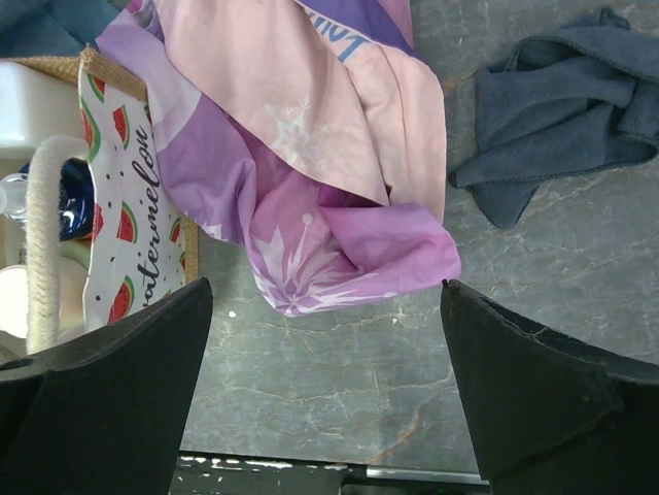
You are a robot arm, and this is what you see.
[request] Of the bag located at column 124, row 206 and the dark grey cloth located at column 562, row 103, which one is farther from the camera?
[reply] dark grey cloth
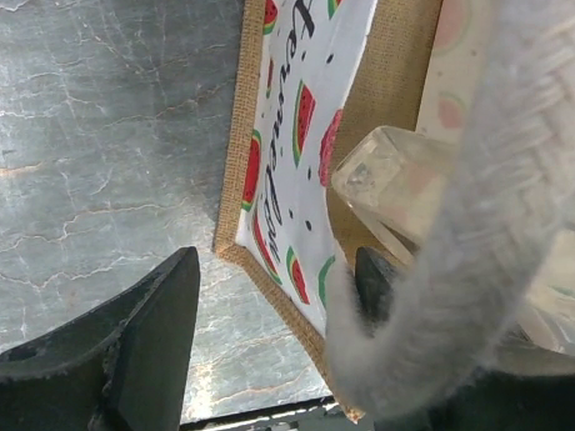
[request] Of the surface at column 134, row 124 and the surface at column 418, row 43, which one is farther from the camera?
[reply] surface at column 418, row 43
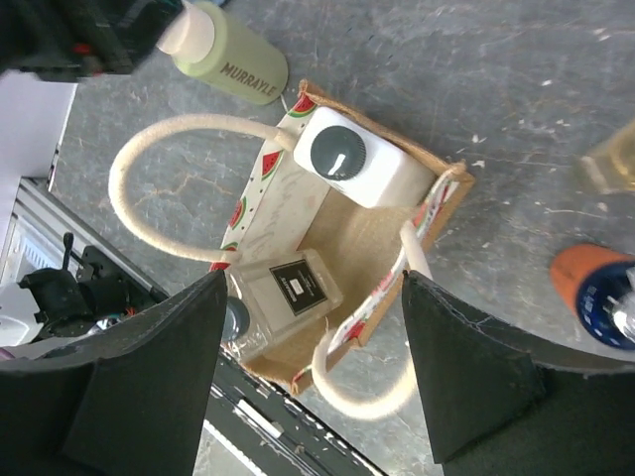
[request] Of the surface at column 346, row 26 and the surface at column 139, row 189, which one is farther from the camera?
[reply] surface at column 139, row 189
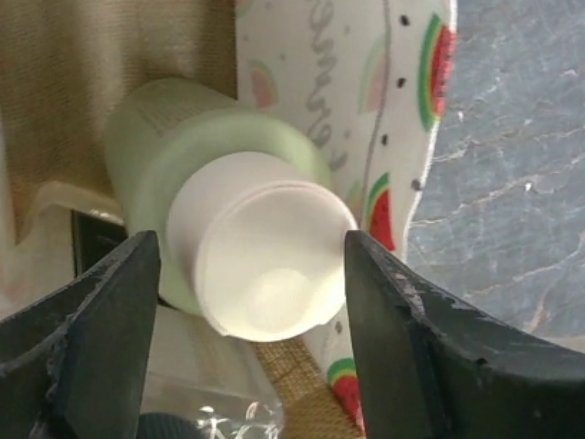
[request] Of the surface at column 189, row 333 and the surface at column 138, row 240, which one is farther from the camera?
[reply] surface at column 189, row 333
